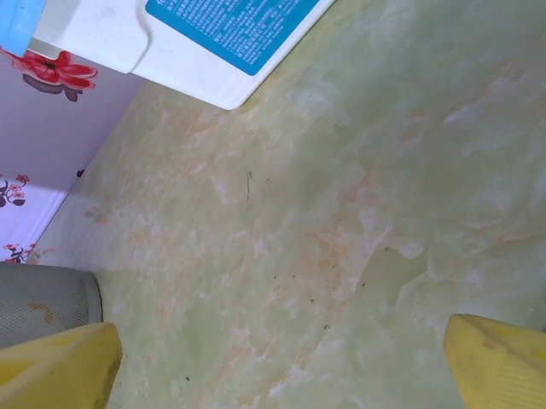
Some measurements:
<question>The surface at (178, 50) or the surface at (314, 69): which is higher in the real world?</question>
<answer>The surface at (178, 50).</answer>
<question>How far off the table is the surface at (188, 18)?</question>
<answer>Around 9.1 centimeters.</answer>
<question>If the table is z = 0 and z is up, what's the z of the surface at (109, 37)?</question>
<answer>Around 12.7 centimeters.</answer>
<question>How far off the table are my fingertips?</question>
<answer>Around 11.0 centimeters.</answer>
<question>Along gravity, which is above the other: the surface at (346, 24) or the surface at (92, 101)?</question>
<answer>The surface at (92, 101).</answer>
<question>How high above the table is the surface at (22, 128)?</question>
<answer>Around 10.8 centimeters.</answer>
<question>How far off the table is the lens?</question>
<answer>Around 18.4 centimeters.</answer>
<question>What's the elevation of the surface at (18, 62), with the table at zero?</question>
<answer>Around 14.1 centimeters.</answer>
